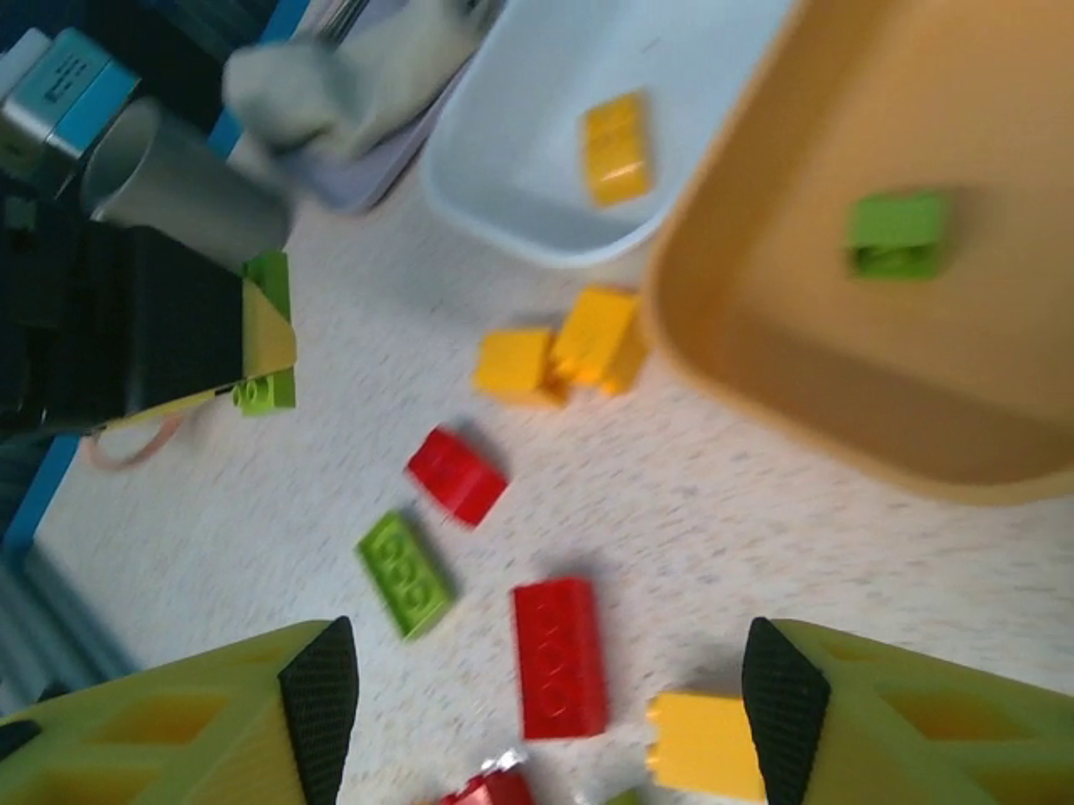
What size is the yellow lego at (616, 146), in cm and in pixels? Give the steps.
Real size: about 5.7 cm
Edge pixels: (613, 99), (620, 201)
Size in the image = sqrt((620 - 613)^2 + (201 - 99)^2) = 102 px
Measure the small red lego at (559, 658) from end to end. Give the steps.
Real size: about 6.3 cm
Edge pixels: (552, 580), (567, 737)
Size in the image = sqrt((567 - 552)^2 + (737 - 580)^2) = 158 px
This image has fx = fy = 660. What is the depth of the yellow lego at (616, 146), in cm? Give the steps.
Depth = focal length * real size / size in the image = 660 * 5.7 / 102 = 36.9 cm
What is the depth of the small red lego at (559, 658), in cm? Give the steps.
Depth = focal length * real size / size in the image = 660 * 6.3 / 158 = 26.3 cm
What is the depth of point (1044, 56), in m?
0.27
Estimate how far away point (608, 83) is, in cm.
38.7
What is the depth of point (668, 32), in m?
0.38
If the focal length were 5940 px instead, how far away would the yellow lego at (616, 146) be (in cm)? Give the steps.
Depth = focal length * real size / size in the image = 5940 * 5.7 / 102 = 331.9 cm
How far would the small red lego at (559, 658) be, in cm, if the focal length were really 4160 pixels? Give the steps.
Depth = focal length * real size / size in the image = 4160 * 6.3 / 158 = 165.9 cm
